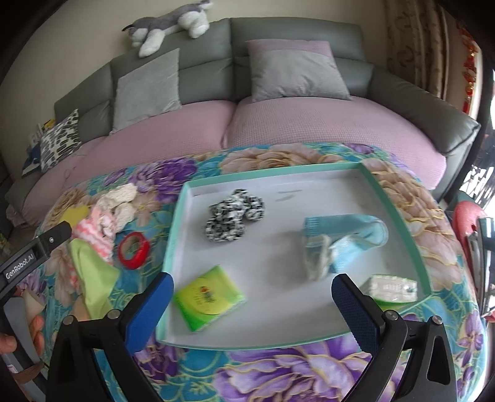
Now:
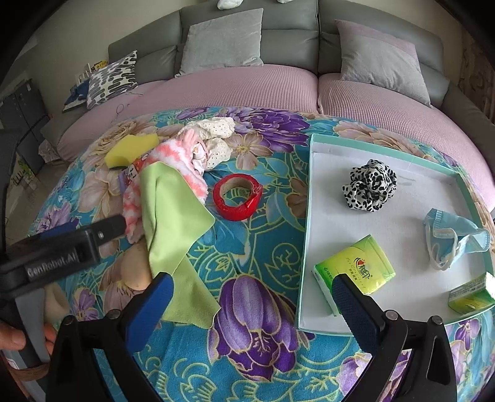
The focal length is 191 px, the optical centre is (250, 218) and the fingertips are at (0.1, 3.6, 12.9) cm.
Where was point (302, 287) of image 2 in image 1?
[168, 313]
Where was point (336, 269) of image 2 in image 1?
[185, 298]
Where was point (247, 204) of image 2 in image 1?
[135, 256]
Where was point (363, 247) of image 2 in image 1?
[208, 276]
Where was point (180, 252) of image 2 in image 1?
[104, 296]
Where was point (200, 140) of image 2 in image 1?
[105, 212]
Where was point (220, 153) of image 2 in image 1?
[124, 217]
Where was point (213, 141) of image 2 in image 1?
[120, 207]
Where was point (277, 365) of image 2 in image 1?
[168, 372]
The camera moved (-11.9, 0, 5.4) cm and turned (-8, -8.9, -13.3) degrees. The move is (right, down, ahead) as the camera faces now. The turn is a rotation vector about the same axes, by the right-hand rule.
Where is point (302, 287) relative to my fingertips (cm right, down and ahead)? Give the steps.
Match in image 1: (168, 313)
Lens distortion: too large to triangulate
Estimated depth ≈ 12.9 cm
Right of the camera ≈ 3.7 cm
Down from the camera ≈ 5.0 cm
Offset = (right, down, depth) − fingertips = (3.7, 5.0, 12.9) − (0.1, 3.6, 12.9) = (3.6, 1.4, 0.0) cm
Would the fingertips close on that exact spot? maybe
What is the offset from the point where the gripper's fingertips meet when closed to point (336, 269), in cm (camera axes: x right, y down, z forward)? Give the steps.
Match in image 1: (185, 298)
Lens distortion: too large to triangulate
Estimated depth ≈ 13.5 cm
Right of the camera ≈ 6.7 cm
Down from the camera ≈ 4.0 cm
Offset = (right, down, depth) − fingertips = (6.7, 4.0, 13.5) − (0.1, 3.6, 12.9) = (6.6, 0.4, 0.6) cm
Would the fingertips close on that exact spot? no
